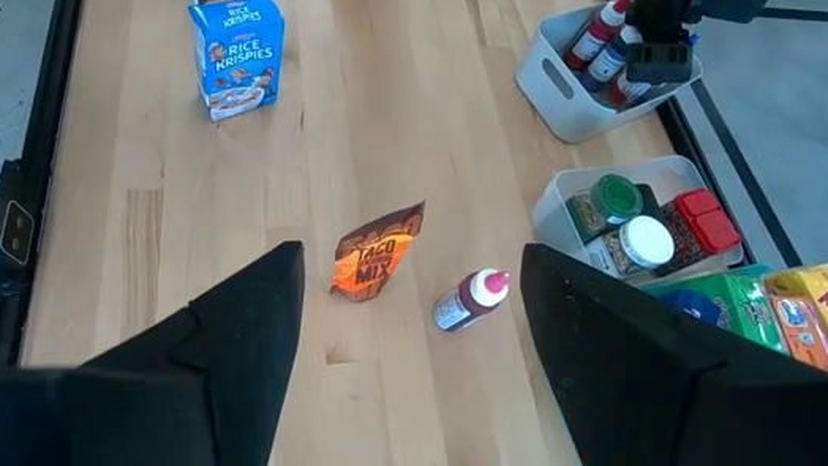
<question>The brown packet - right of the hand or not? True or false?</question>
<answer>false</answer>
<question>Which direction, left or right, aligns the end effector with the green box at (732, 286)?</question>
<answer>right</answer>
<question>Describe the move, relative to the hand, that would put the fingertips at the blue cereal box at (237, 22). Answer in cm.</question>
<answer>12.5 cm to the left; 2.6 cm up; 36.2 cm forward</answer>
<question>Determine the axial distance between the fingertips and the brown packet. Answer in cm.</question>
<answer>27.0 cm</answer>
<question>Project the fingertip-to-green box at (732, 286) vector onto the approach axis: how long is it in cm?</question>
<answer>26.8 cm</answer>
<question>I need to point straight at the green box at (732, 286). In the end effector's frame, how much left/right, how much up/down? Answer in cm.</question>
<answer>28.9 cm to the right; 17.7 cm down</answer>
